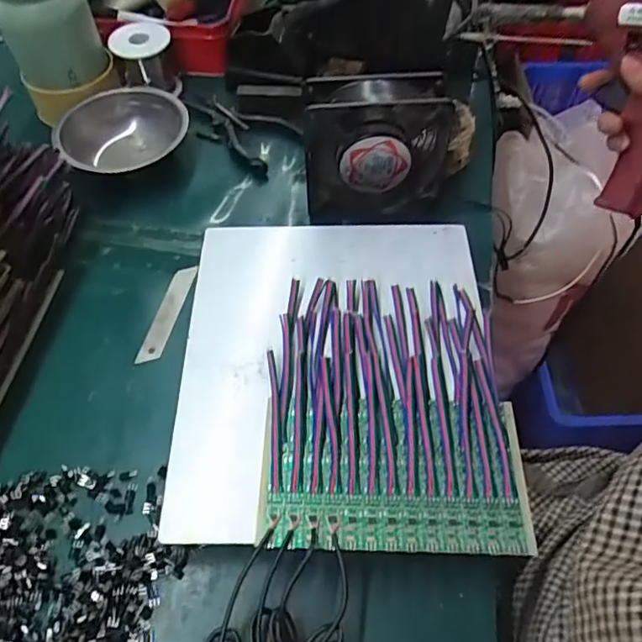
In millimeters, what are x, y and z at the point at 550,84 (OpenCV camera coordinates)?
(531, -547, 1288)

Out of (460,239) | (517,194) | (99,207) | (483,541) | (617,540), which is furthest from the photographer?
(517,194)

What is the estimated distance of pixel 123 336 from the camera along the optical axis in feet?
1.502

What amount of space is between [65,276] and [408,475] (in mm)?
342

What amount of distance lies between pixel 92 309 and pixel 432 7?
18.73 inches

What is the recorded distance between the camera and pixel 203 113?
60.2 cm

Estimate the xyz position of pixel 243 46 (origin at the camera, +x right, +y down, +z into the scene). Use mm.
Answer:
(-85, -301, 611)

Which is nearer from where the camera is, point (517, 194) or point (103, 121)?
point (103, 121)

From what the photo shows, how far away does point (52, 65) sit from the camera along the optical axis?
541 mm

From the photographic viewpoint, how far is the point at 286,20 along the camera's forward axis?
580mm

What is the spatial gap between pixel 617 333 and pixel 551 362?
0.138m

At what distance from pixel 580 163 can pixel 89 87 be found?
0.632 metres

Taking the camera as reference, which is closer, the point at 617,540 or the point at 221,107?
the point at 617,540

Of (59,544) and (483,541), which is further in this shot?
(59,544)

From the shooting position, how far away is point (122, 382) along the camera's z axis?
1.414ft

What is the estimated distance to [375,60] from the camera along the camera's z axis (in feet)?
2.101

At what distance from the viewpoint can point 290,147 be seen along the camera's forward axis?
0.585 meters

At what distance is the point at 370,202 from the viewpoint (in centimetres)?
53.8

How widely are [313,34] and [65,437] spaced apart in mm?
463

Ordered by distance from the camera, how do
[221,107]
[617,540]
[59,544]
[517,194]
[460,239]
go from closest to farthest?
[617,540] → [59,544] → [460,239] → [221,107] → [517,194]

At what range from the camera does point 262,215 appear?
0.537 metres

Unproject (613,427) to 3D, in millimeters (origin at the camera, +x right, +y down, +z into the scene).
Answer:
(492, 179, 937)

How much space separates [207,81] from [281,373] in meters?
0.409
